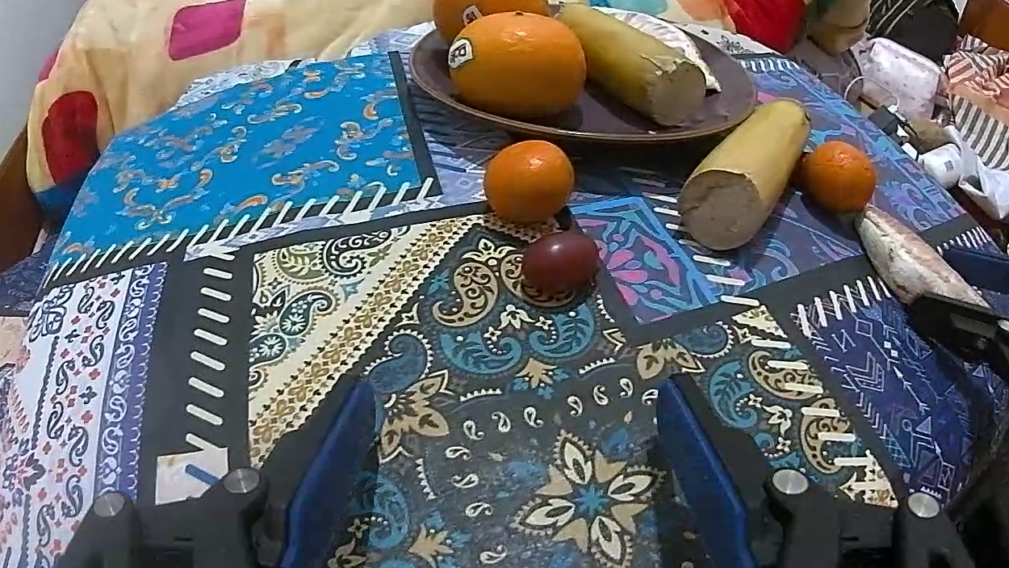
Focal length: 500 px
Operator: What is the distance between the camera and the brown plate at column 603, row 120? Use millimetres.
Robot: Close to 235 millimetres.
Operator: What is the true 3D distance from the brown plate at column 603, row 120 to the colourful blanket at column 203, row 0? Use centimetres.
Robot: Roughly 50.4 centimetres in a straight line.
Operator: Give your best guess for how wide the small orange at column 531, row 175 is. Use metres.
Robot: 0.033 metres or so.
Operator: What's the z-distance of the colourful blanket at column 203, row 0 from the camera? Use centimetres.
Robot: I'd estimate 43.4 centimetres.
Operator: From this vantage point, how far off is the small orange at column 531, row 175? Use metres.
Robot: The small orange at column 531, row 175 sits about 0.173 metres away.
